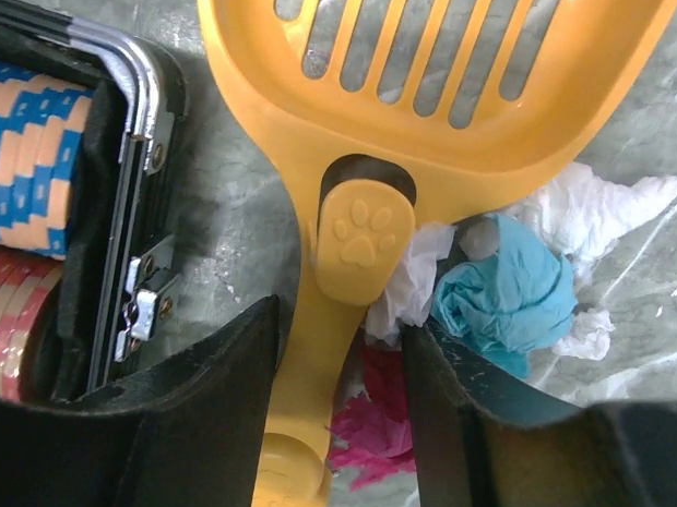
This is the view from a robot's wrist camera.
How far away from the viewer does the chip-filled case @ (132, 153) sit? 10.0 centimetres from the camera.
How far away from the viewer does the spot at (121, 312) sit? 11.3 centimetres from the camera.
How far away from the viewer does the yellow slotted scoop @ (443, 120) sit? 13.4 centimetres from the camera.
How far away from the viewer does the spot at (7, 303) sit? 10.8 centimetres from the camera.
